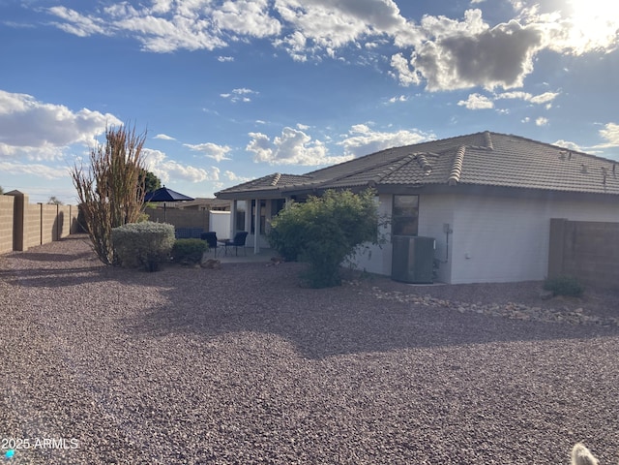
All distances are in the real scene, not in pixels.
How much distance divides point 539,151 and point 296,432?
16.6 metres

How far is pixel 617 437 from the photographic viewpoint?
403 centimetres

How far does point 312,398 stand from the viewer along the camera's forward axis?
15.1 feet

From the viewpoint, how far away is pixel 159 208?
29734 millimetres

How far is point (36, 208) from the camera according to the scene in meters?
19.0

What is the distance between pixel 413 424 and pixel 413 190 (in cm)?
902

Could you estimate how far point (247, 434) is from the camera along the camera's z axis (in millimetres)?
3834

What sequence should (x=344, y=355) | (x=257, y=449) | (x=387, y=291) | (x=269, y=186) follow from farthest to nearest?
(x=269, y=186), (x=387, y=291), (x=344, y=355), (x=257, y=449)

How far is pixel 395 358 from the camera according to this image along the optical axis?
5.98 meters

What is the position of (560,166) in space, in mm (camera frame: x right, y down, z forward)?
(8357, -2206, 15766)

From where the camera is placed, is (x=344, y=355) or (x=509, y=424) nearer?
(x=509, y=424)

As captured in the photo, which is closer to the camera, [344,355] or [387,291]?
[344,355]

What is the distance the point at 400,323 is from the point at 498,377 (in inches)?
103

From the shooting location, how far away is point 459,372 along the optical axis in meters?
5.55

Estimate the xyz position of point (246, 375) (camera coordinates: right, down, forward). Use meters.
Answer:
(-0.69, 1.56, 5.19)

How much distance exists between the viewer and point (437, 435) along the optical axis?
155 inches

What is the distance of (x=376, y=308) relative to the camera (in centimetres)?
905

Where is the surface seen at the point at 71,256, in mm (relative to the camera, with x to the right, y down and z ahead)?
(-8135, 809, 16156)

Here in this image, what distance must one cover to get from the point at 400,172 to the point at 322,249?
167 inches

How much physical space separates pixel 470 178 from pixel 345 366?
26.2 feet

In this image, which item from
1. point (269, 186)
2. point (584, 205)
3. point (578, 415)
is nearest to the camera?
point (578, 415)

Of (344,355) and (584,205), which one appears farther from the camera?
(584,205)

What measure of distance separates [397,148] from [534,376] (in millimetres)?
17166
